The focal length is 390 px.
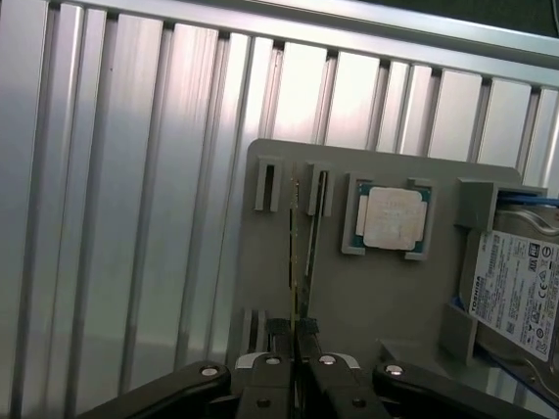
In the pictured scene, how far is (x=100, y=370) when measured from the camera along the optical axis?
0.287 m

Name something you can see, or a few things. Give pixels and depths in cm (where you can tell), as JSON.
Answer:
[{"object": "holder", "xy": [371, 306], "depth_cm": 28.9}, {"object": "square silver processor", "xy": [392, 219], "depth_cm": 27.3}, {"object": "ram", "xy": [294, 256]}, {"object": "hard drive", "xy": [519, 287], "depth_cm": 22.5}]

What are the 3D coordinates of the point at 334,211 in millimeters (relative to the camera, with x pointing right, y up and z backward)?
(39, -2, -280)

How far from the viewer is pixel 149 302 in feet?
0.938

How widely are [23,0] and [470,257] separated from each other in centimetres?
36.5

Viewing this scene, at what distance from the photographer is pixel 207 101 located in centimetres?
27.9

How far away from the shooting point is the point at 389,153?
28.3 centimetres

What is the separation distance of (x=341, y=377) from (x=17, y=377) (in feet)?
0.972

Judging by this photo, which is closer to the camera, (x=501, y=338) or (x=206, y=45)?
(x=501, y=338)

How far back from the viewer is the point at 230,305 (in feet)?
0.951

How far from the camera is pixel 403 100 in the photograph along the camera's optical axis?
0.289 m

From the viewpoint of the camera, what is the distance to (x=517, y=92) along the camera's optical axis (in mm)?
294

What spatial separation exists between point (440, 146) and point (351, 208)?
0.086m

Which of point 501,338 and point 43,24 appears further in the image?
point 43,24

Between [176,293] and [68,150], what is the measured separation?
13.0cm

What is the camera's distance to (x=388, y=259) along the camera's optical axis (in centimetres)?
28.7

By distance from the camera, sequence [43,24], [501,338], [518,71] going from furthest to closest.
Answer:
1. [518,71]
2. [43,24]
3. [501,338]

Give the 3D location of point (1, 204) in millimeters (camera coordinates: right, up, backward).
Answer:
(-201, 4, -272)
